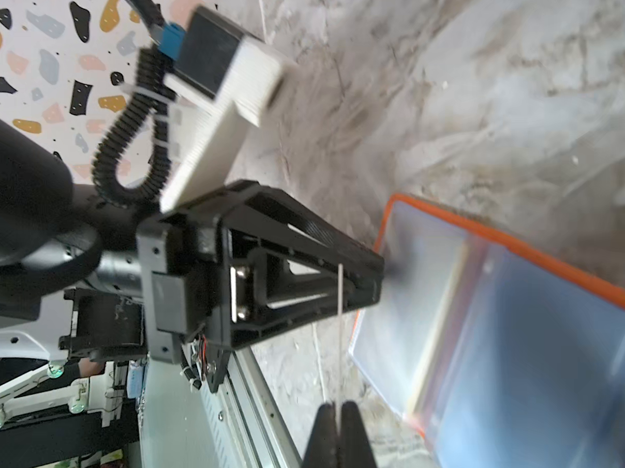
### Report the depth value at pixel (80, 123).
approx. 0.613m

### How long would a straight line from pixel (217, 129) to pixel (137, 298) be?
approx. 0.096m

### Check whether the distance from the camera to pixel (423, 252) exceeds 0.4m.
no

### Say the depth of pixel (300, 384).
approx. 0.279m

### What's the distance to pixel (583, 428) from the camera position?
approx. 0.102m

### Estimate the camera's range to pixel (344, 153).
approx. 0.248m

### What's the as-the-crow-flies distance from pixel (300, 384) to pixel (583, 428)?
approx. 0.206m

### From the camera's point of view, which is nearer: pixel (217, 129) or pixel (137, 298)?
pixel (217, 129)

